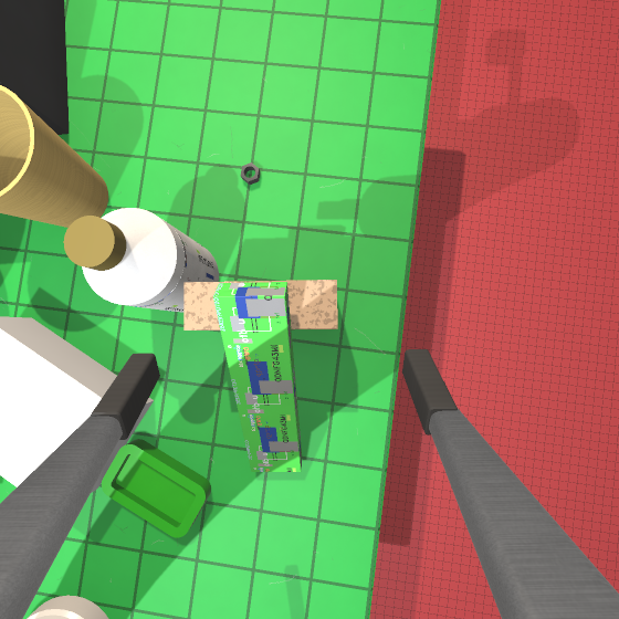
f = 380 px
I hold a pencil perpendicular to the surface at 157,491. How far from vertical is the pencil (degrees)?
0
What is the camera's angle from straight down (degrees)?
4
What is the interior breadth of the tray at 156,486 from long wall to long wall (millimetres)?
33
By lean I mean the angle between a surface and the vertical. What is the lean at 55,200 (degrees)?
7
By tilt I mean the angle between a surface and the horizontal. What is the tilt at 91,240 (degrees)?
0
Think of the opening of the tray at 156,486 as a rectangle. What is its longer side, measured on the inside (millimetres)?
71
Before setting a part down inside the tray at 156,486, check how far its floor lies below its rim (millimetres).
8
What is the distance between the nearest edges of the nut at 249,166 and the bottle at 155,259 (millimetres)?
73
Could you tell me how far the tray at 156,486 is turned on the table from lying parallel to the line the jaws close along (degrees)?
30
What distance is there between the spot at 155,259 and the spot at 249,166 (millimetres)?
152
